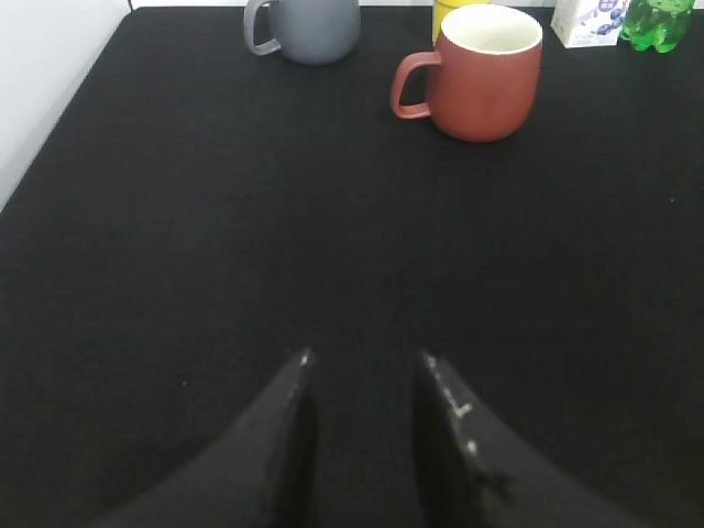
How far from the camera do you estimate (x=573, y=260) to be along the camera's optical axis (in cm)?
35.6

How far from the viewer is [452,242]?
0.37 m

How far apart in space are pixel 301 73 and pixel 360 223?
21.1cm

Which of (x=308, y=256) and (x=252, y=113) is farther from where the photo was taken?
(x=252, y=113)

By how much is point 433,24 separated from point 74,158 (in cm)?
35.5

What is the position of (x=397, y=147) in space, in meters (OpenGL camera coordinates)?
(0.037, 0.079, -0.438)

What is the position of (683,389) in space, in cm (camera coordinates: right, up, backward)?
(17.8, -7.8, -29.4)

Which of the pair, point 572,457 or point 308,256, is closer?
point 572,457

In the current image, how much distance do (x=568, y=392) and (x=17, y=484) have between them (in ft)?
0.93

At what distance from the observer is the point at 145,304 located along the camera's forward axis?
335 millimetres

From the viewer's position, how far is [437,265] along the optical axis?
1.158 feet

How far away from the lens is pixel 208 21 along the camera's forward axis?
23.25 inches

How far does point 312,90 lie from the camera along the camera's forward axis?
0.50 meters

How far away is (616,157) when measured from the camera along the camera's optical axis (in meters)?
0.43

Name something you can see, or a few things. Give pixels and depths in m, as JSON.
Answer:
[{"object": "brick-red ceramic mug", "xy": [484, 72], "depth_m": 0.400}]

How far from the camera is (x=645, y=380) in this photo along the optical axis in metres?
0.30

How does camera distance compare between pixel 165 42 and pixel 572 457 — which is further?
pixel 165 42

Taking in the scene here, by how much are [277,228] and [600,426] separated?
9.04 inches
